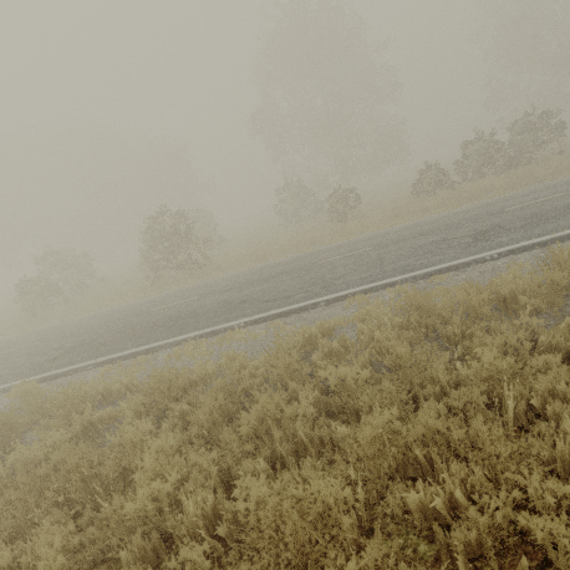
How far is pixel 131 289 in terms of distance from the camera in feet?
74.0

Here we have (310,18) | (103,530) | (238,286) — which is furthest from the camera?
(310,18)

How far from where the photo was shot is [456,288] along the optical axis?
7.41 metres

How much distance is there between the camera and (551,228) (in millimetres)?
9113

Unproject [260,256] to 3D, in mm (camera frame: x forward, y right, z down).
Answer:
(18513, -1112, -1268)

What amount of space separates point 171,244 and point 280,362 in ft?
51.0

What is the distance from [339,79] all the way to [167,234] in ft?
87.7

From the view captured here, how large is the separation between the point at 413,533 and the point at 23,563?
3551mm

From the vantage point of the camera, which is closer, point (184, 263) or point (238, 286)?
point (238, 286)

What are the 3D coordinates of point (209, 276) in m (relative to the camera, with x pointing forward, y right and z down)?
(18.25, -3.43, -0.34)

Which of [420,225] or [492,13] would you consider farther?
[492,13]

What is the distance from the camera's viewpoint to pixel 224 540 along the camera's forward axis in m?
3.70

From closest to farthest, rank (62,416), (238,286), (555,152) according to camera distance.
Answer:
(62,416), (238,286), (555,152)

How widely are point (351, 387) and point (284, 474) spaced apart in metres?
1.46

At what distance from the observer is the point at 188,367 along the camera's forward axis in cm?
763

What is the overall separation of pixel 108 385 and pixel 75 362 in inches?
137

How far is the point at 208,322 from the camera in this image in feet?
32.8

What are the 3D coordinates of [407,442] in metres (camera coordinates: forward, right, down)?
(3.94, 1.24, 1.59)

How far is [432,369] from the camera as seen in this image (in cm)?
471

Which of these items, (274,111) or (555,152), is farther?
(274,111)
